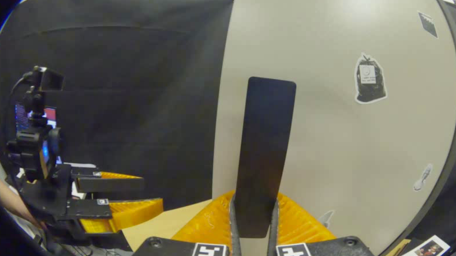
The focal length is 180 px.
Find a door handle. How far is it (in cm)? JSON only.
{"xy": [264, 154], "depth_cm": 11.6}
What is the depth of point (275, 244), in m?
0.072
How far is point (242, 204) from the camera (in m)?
0.121
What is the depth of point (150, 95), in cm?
52.7
